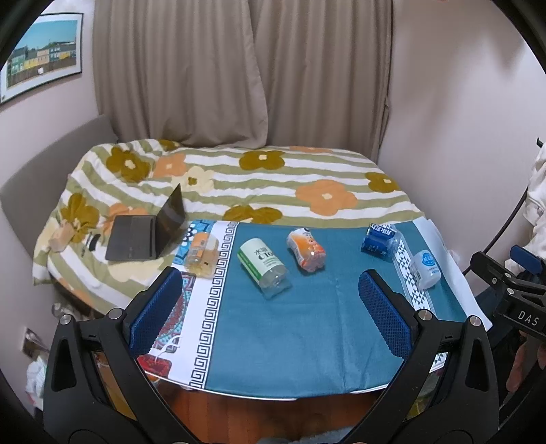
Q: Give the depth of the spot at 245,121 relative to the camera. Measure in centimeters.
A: 133.7 centimeters
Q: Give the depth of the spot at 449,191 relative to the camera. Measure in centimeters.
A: 77.1 centimeters
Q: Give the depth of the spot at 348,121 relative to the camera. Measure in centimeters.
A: 143.9 centimeters
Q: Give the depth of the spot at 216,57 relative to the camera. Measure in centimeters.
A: 105.6 centimeters
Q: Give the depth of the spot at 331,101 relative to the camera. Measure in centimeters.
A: 134.3 centimeters
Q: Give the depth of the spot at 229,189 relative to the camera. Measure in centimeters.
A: 101.0 centimeters
